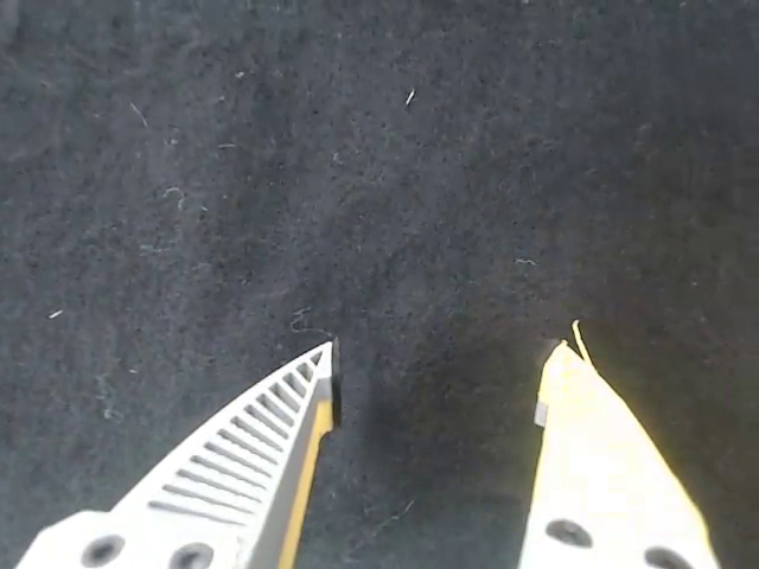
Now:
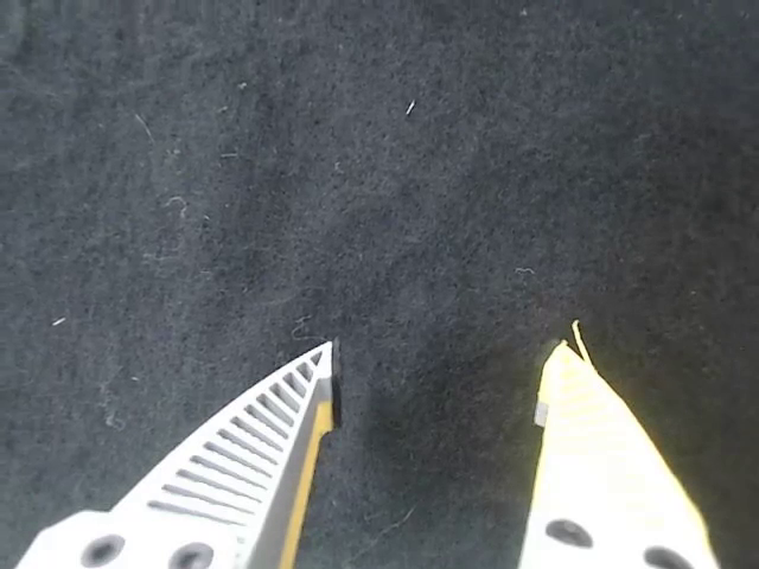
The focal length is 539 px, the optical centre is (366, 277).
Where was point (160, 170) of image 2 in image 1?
[157, 160]
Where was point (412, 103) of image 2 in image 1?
[411, 93]
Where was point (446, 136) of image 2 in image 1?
[446, 127]
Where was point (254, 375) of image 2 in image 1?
[253, 367]
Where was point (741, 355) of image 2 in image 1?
[743, 347]
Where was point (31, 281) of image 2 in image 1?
[27, 273]
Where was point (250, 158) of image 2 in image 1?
[248, 148]
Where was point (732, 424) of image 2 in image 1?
[733, 417]
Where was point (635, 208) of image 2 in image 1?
[636, 199]
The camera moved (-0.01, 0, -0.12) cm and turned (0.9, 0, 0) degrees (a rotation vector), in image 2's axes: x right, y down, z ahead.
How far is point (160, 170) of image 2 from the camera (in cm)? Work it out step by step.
Same point in image 1: (157, 160)
Lens distortion: small
Corrected for the turn = (157, 160) rotated by (-0.9, 0, 0) degrees = (158, 169)
Parallax in x = 158 − 160 = -2 px, too small to triangulate
Depth ≈ 14.7 cm
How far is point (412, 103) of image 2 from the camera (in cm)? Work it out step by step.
Same point in image 1: (411, 93)
Lens distortion: small
Corrected for the turn = (411, 93) rotated by (-0.9, 0, 0) degrees = (411, 102)
Parallax in x = 411 − 412 = -1 px, too small to triangulate
Depth ≈ 14.6 cm
